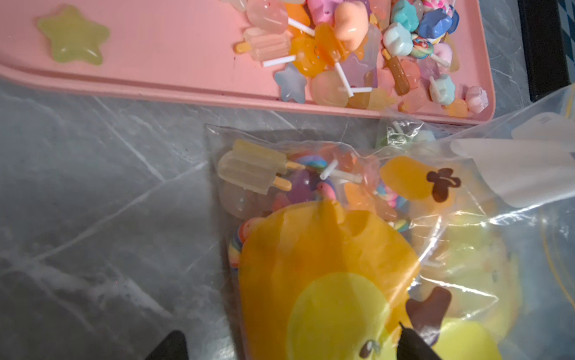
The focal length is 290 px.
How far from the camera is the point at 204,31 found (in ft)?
0.455

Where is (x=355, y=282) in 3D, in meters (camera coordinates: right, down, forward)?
(0.025, 0.035, 0.105)

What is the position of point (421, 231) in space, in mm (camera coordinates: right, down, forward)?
(57, 20, 120)

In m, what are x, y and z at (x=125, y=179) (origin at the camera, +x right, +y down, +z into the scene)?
(-0.064, 0.000, 0.115)

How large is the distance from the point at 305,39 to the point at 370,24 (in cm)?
6.0

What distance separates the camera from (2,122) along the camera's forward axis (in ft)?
0.323

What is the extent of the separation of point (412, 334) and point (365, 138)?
5.06 inches

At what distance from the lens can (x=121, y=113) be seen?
11.8cm

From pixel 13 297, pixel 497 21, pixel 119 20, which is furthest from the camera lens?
pixel 497 21

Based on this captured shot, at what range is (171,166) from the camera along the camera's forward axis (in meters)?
0.125

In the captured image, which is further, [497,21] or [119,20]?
[497,21]

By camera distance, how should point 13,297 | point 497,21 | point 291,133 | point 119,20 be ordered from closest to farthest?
1. point 13,297
2. point 119,20
3. point 291,133
4. point 497,21

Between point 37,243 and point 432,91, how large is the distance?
260 millimetres

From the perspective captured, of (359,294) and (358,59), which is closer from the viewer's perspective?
(359,294)

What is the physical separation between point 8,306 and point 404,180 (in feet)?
0.500

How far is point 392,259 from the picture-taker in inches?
4.25

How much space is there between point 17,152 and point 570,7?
0.639 meters

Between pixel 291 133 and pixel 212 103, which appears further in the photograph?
pixel 291 133

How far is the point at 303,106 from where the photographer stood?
0.150 meters

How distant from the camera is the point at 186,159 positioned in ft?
0.423

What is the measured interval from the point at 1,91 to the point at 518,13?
0.550 meters

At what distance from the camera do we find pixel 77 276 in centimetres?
10.3

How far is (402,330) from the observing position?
0.095 meters
